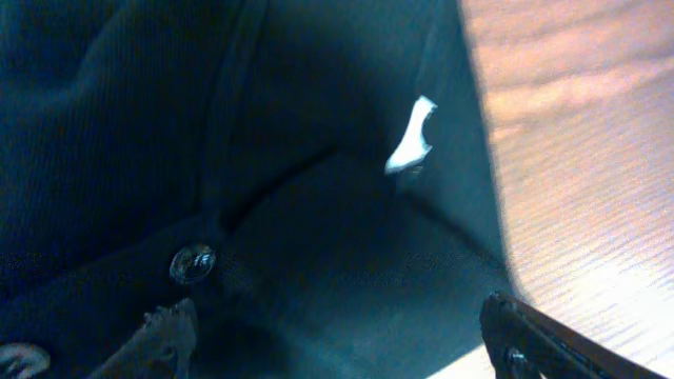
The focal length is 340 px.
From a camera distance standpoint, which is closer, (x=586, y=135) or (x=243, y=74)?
(x=243, y=74)

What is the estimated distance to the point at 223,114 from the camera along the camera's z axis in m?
0.152

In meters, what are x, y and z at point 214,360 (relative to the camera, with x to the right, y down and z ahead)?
(-0.054, 0.074, 0.147)

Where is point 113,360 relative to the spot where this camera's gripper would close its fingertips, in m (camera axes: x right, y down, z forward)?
(-0.042, -0.001, -0.031)

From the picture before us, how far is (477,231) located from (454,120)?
6.0cm

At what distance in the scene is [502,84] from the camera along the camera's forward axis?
186mm

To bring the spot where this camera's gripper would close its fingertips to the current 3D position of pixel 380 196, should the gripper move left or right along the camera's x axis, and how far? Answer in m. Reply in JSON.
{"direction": "right", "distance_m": 0.021}

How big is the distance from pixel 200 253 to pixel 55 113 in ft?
0.251

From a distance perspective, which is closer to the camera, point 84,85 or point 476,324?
point 84,85

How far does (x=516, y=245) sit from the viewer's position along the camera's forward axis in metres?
0.190

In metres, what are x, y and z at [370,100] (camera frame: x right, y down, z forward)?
(0.015, -0.043, 0.166)

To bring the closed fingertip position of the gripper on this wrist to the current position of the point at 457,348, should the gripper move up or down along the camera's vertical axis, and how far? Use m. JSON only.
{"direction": "down", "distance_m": 0.049}

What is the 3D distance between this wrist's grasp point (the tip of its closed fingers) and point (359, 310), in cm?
7.3

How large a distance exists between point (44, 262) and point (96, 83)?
2.82 inches

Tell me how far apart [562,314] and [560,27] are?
0.547 feet

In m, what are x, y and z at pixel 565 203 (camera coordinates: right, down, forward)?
(0.132, 0.008, 0.198)

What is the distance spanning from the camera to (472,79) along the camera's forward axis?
0.180 m

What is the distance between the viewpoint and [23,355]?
128 mm

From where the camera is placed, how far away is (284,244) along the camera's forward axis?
0.514ft

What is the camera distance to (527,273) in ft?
0.630

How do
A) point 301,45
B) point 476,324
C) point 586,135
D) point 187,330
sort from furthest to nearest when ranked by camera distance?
point 586,135
point 476,324
point 301,45
point 187,330

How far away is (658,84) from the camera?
0.708 feet

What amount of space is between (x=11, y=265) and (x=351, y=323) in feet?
0.450

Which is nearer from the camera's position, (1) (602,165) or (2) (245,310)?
(2) (245,310)

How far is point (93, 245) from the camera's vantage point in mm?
137

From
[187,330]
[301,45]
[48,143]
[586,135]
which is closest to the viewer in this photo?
[187,330]

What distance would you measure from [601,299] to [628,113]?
0.116 m
